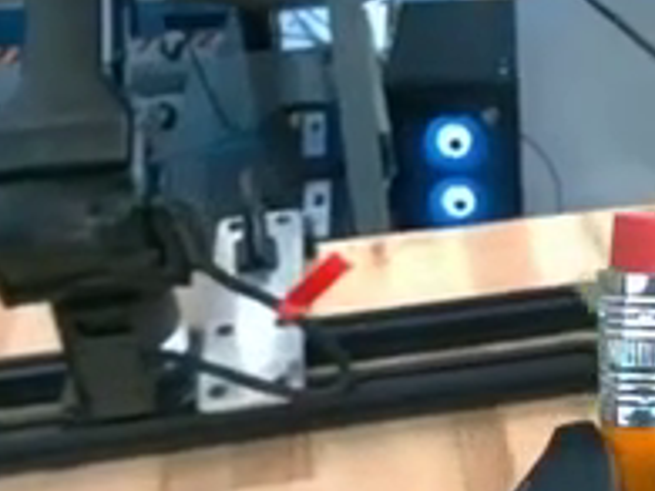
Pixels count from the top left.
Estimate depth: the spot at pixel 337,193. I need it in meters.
About 1.995 m.
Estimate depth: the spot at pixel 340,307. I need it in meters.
About 0.635 m.
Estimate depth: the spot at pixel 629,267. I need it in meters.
About 0.095 m.
